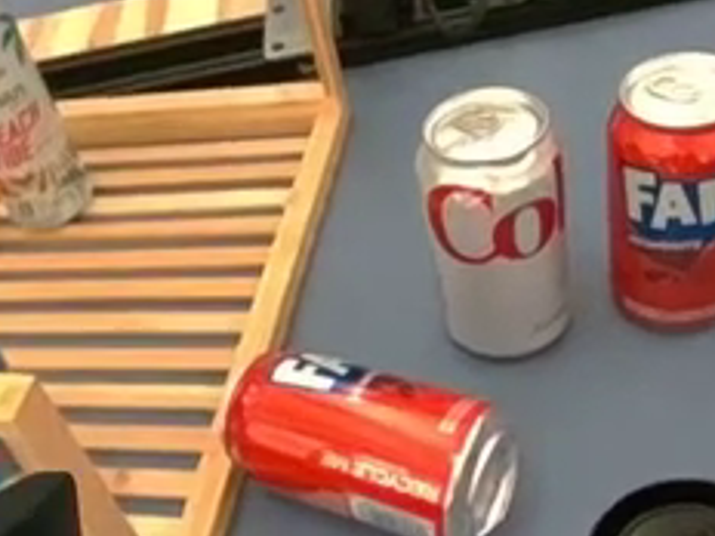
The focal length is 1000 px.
To move the silver can at <491, 152> farther from the middle of the picture, which way would it have to go, right or left?
(A) right (B) left
Answer:
(A) right
Which way should I push the red can at <688, 115> to get it closer to the silver can at <491, 152>: right or left, from the camera's view?
(A) left (B) right
Answer:
(A) left
Is more or less of the red can at <688, 115> found on the photo's right half than on its left half?
(A) more (B) less
Answer:
(A) more
